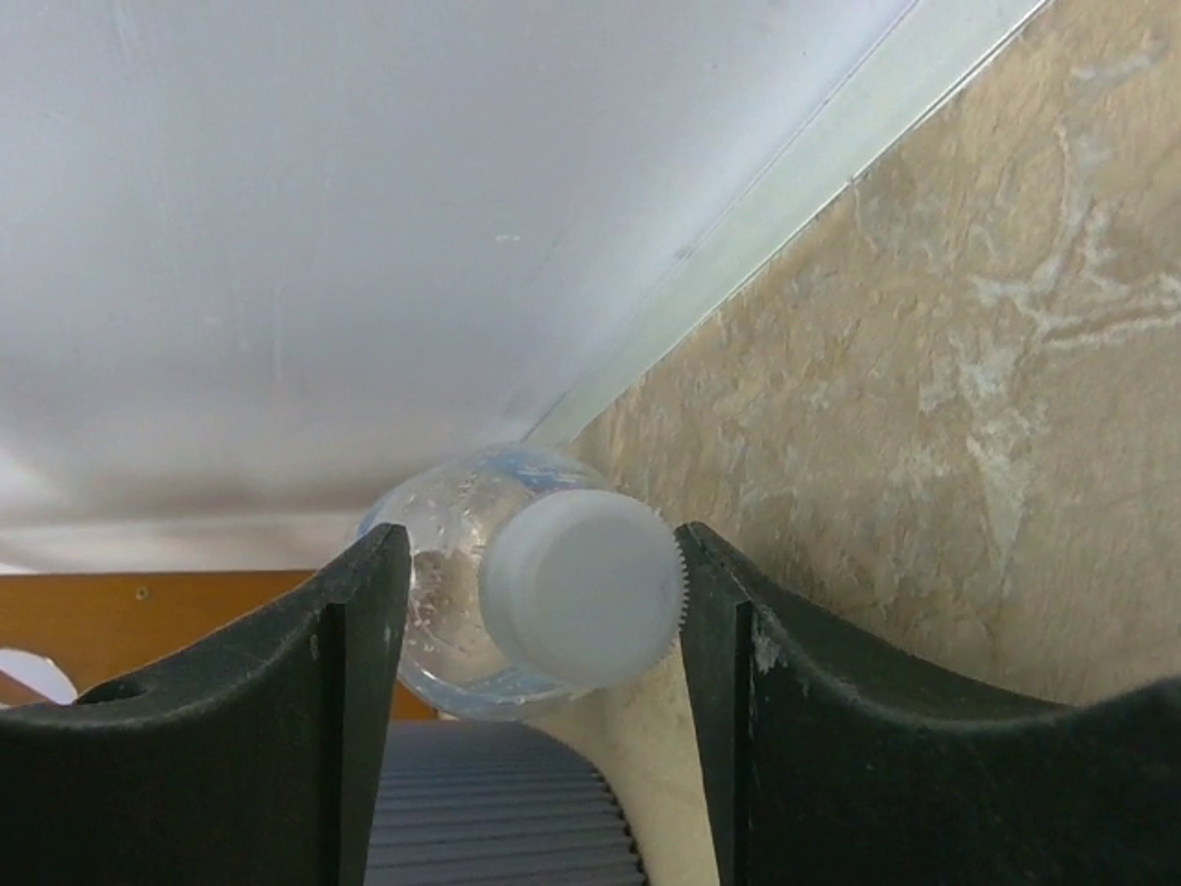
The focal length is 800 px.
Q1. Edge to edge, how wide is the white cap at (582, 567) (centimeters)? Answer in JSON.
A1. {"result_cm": 3.3}

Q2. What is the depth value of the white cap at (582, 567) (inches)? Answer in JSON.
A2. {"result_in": 4.9}

